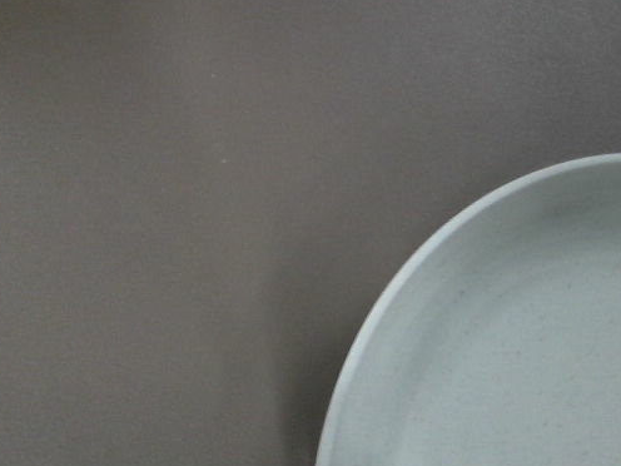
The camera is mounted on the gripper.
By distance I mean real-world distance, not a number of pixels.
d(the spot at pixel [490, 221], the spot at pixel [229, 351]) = 85 millimetres
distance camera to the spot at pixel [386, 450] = 162 millimetres
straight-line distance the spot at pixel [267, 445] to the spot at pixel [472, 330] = 69 millimetres
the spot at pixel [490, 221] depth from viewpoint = 166 millimetres
